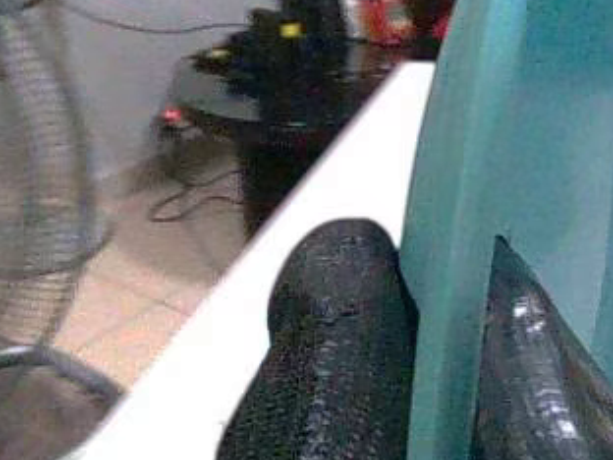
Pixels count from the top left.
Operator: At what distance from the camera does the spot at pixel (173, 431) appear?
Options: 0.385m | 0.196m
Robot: 0.385m
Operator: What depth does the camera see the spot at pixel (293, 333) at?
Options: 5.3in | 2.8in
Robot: 2.8in
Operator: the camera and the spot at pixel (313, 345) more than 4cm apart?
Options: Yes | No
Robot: Yes
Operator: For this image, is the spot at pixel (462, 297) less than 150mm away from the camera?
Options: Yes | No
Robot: Yes
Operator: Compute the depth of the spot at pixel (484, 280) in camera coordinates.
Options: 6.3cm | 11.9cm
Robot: 6.3cm
